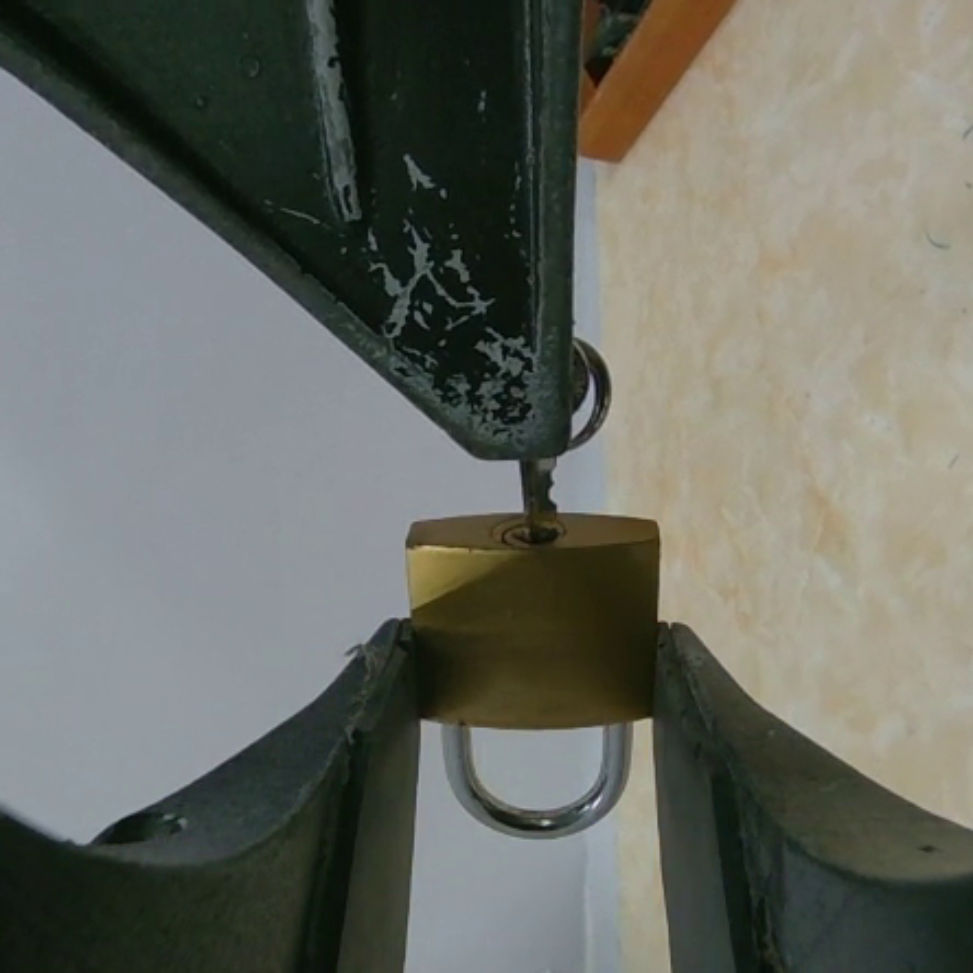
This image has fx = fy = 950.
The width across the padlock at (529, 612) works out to 3.5 cm.
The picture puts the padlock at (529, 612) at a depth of 13.5 cm.
